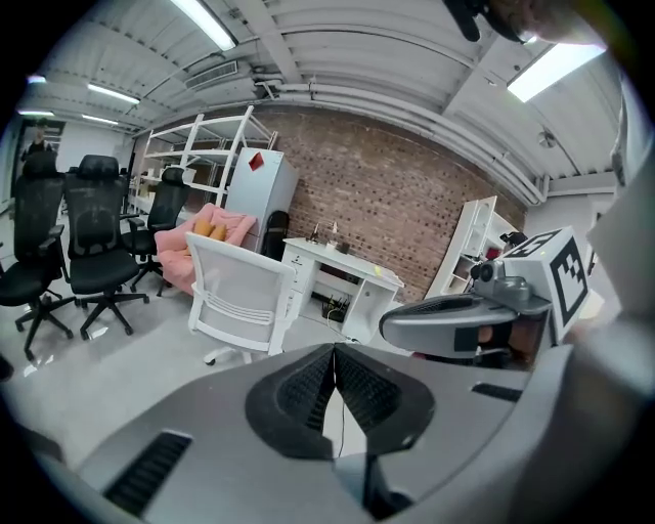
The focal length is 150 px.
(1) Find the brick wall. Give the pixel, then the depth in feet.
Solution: (409, 201), 5.4 feet
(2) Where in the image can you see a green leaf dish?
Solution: I don't see a green leaf dish.
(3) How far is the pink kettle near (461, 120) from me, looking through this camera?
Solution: I can't answer that: there isn't a pink kettle in the photo.
